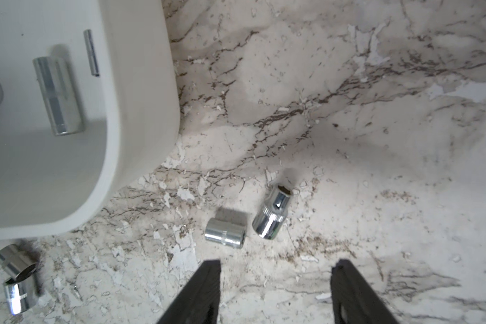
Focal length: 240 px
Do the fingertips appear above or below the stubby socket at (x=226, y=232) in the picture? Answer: The fingertips appear below the stubby socket at (x=226, y=232) in the picture.
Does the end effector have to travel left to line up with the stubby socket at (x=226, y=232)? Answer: Yep.
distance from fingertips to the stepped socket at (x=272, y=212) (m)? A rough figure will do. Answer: It's 0.04 m.
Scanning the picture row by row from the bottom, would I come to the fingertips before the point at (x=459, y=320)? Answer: Nope.
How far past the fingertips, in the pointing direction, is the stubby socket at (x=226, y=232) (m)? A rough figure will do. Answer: 0.05 m more.
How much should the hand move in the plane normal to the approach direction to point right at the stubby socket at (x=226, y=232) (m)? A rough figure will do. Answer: Go 0.03 m left and 0.03 m down.
